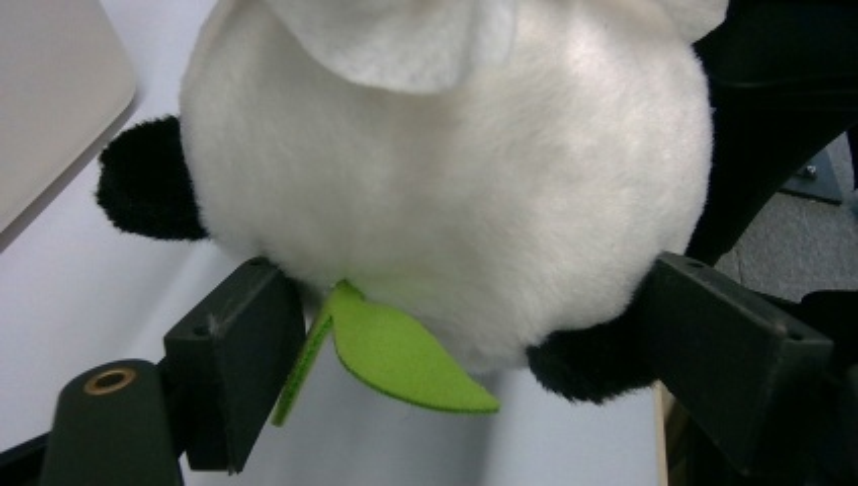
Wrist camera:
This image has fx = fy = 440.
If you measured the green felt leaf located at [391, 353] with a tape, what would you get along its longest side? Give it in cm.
3.1 cm.
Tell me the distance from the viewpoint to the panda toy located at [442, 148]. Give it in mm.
64 mm.
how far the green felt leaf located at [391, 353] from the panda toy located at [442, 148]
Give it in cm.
3.3 cm.
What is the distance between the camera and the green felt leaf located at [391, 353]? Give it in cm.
7.0 cm.
